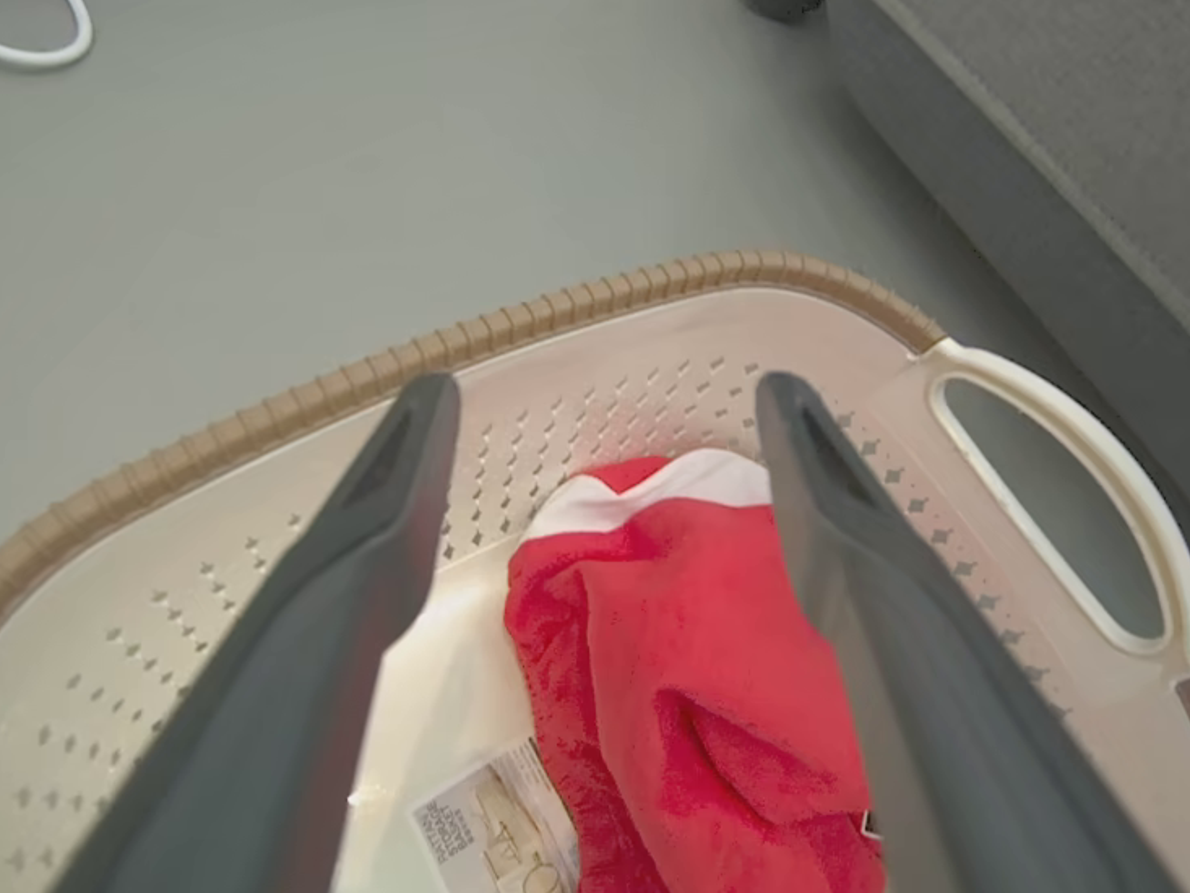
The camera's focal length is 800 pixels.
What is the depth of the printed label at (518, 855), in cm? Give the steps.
Actual size ≈ 4.6 cm
Opposite edges: (447, 887), (573, 831)
Size in the image = sqrt((573 - 447)^2 + (887 - 831)^2) = 138 px
Depth = focal length * actual size / size in the image = 800 * 4.6 / 138 = 26.7 cm
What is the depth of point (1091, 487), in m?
0.426
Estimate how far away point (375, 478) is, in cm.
8.6
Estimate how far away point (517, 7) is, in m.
0.532
